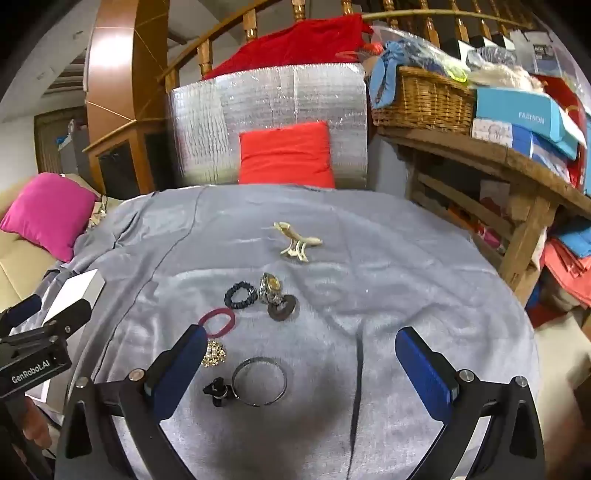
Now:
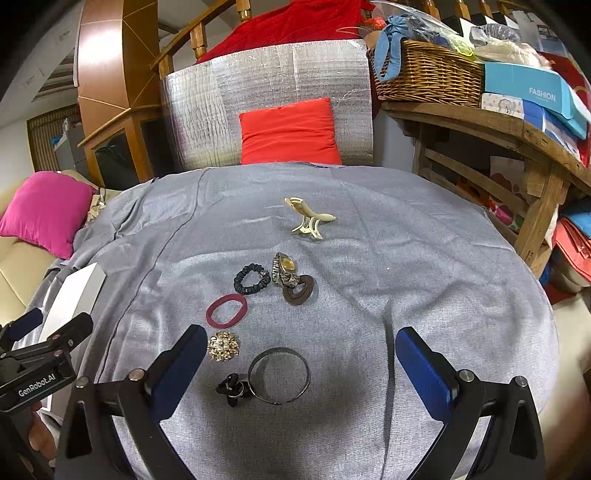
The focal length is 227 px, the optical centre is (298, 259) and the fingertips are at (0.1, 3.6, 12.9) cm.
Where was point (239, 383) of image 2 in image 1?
[223, 386]
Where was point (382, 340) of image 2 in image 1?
[353, 355]
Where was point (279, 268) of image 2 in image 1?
[265, 287]
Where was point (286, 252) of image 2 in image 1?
[273, 272]
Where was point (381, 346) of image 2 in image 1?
[351, 360]
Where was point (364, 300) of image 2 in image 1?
[340, 318]
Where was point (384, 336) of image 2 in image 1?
[356, 351]
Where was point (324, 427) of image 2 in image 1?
[296, 428]
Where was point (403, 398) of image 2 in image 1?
[368, 407]
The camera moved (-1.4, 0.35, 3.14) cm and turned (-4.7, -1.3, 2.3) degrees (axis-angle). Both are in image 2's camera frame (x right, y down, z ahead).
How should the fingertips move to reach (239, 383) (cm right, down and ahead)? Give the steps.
In image 1: (223, 386)
Lens distortion: too large to triangulate
Depth by eye ≈ 18.7 cm
Right of the camera ≈ -5.7 cm
Down from the camera ≈ 11.7 cm
From the fingertips = (right, down, depth) - fingertips = (-5.7, 11.7, 18.7) - (0.1, 3.6, 12.9) = (-5.8, 8.1, 5.8) cm
If I closed now, would that point be between the fingertips? no
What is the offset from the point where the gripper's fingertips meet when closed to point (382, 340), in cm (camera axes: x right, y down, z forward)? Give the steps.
In image 1: (353, 355)
Lens distortion: too large to triangulate
Depth by eye ≈ 20.6 cm
Right of the camera ≈ 8.3 cm
Down from the camera ≈ 8.1 cm
From the fingertips = (right, down, depth) - fingertips = (8.3, 8.1, 20.6) - (0.1, 3.6, 12.9) = (8.2, 4.5, 7.7) cm
If I closed now, would that point be between the fingertips? no
